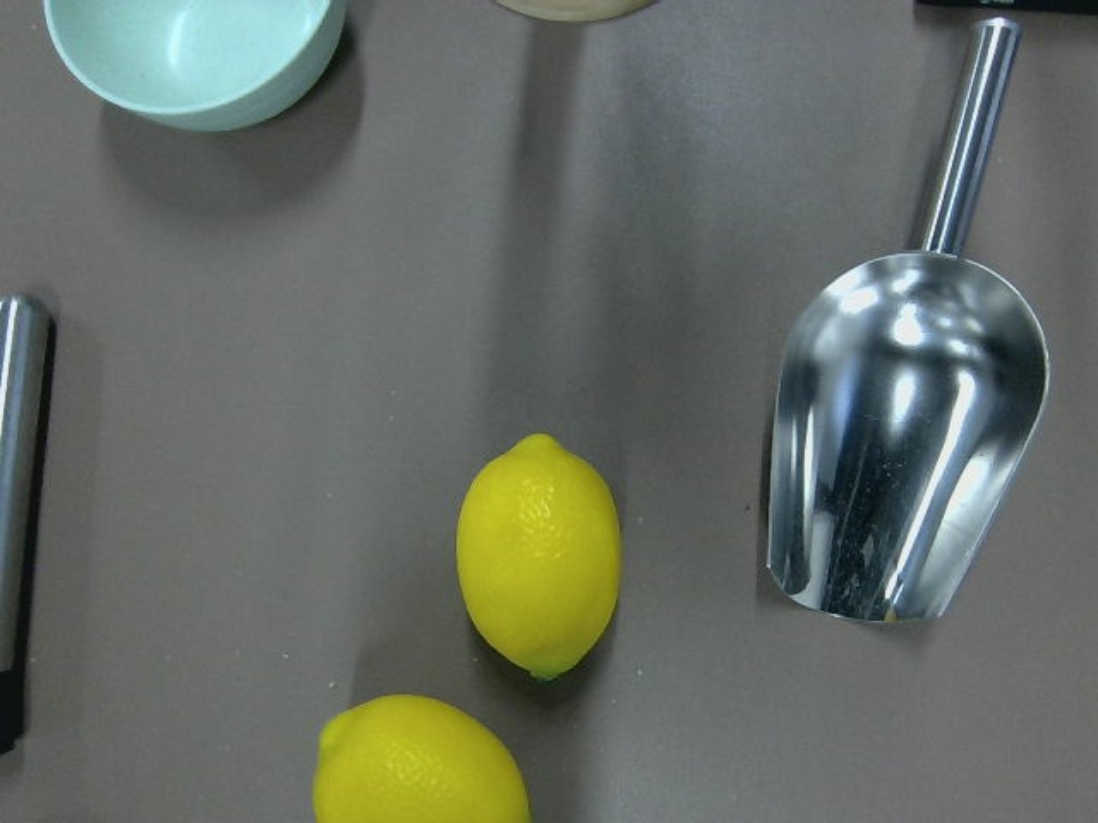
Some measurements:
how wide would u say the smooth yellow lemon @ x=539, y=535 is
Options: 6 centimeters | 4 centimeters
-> 6 centimeters
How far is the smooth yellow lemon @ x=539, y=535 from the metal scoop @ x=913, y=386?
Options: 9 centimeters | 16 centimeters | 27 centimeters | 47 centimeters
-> 16 centimeters
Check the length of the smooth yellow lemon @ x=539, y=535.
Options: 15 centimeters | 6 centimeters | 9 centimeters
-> 9 centimeters
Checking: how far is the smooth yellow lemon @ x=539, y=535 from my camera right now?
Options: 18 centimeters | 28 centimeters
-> 28 centimeters
